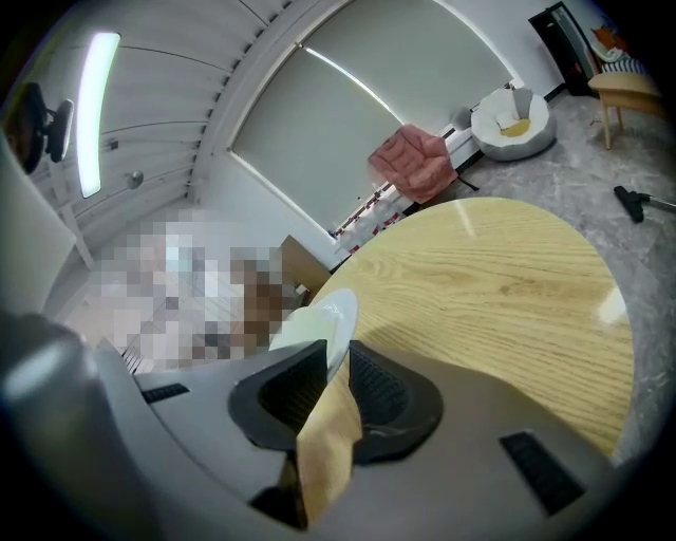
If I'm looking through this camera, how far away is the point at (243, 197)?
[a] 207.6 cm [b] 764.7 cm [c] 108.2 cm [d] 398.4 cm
a
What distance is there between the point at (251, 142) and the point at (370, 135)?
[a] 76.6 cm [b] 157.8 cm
b
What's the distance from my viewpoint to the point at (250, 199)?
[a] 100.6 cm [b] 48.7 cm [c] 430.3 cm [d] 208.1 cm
d
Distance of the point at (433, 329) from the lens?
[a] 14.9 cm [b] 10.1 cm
a
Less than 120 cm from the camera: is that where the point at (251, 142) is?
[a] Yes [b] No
b
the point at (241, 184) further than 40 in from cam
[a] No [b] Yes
b
